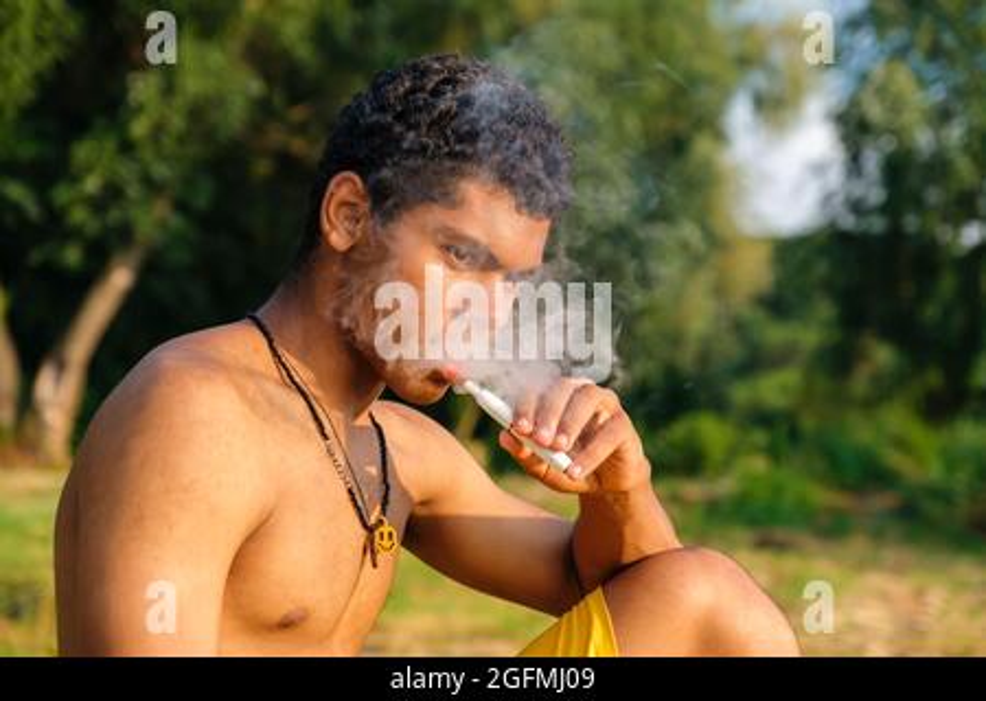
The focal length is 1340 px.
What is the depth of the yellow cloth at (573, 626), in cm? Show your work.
Endpoints: (519, 653), (619, 653)
Actual size ≈ 14.5 cm
Apparent size = 619 − 519 = 100 px
Depth = focal length × actual size ÷ apparent size = 1340 × 14.5 ÷ 100 = 194.3 cm
